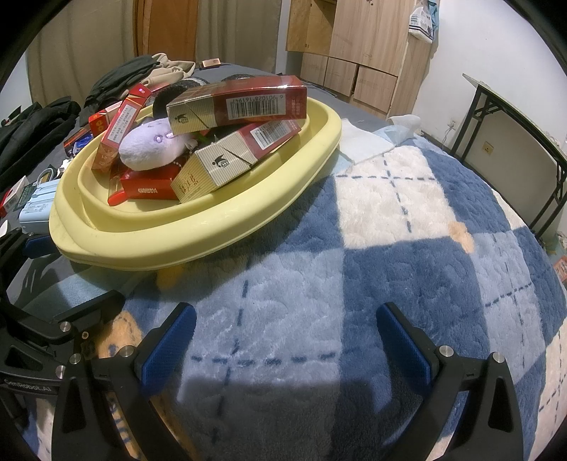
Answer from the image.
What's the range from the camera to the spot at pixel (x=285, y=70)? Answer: 74.5 inches
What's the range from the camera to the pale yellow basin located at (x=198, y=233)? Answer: 3.9 inches
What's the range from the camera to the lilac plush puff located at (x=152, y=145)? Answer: 5.5 inches
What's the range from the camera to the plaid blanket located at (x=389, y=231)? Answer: 6.0 inches
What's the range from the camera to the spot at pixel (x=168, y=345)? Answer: 3.1 inches
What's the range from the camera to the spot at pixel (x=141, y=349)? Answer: 2.6 inches
